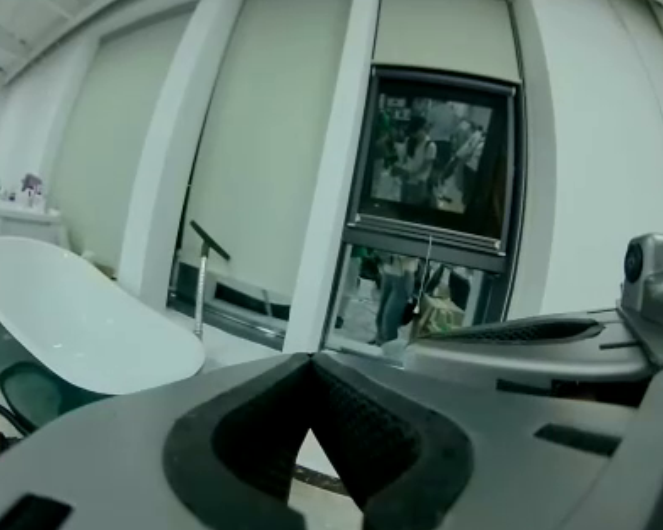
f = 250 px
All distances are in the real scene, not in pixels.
- dist pixel (137, 285) to pixel (186, 202): 0.55 metres
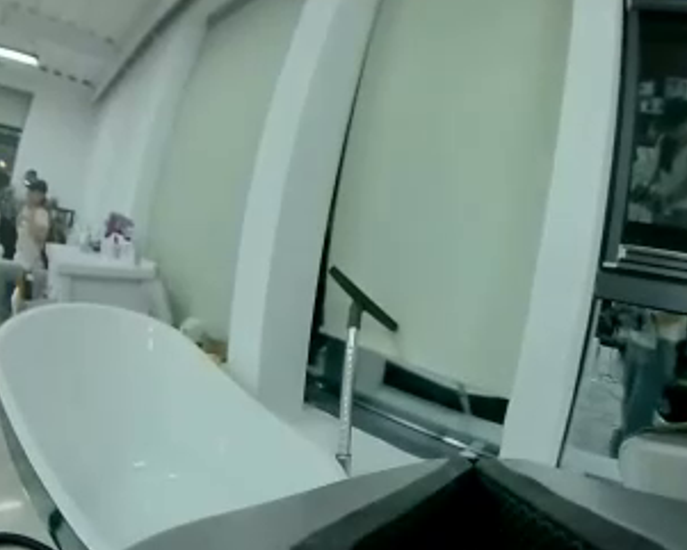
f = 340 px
- dist pixel (311, 425) to pixel (585, 286): 1.07 metres
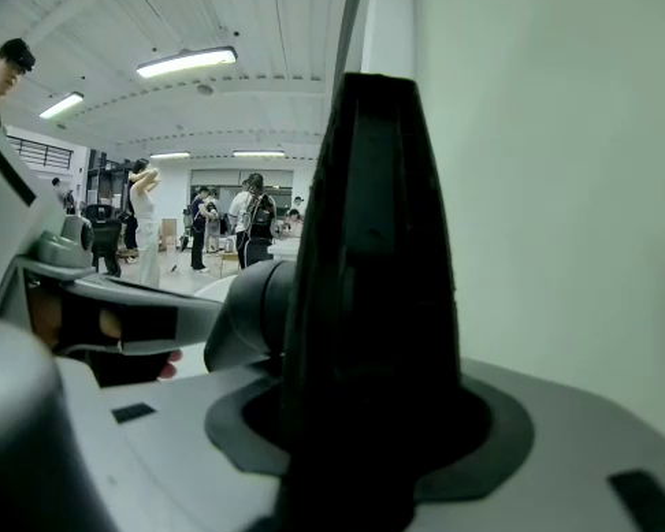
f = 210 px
- dist pixel (386, 63) to pixel (307, 122): 3.77 metres
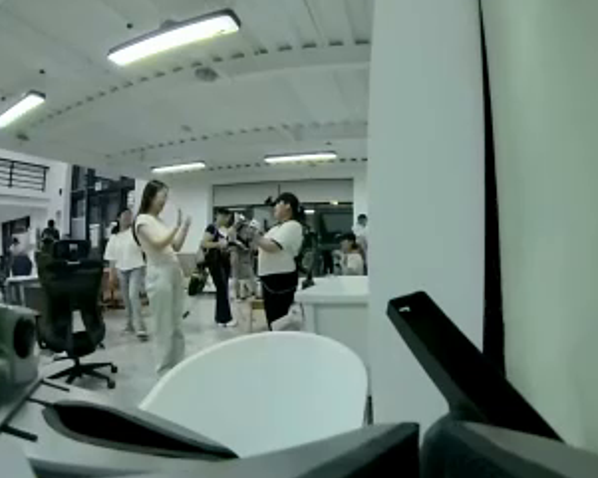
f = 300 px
- dist pixel (233, 66) to pixel (332, 348): 3.16 metres
